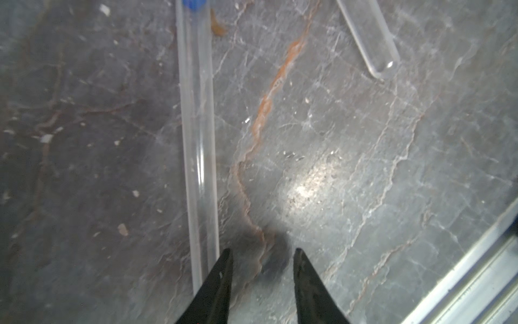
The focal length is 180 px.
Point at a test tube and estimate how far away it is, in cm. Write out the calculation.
Pixel: (362, 12)
Opposite edges: (356, 42), (388, 28)
Size in pixels = √((388 − 356)² + (42 − 28)²) = 35 px
Real size ≈ 2.0 cm
Distance from the camera = focal length × real size / size in pixels = 180 × 2.0 / 35 = 10.3 cm
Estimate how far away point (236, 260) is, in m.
0.10
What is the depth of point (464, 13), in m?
0.10
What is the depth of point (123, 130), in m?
0.09
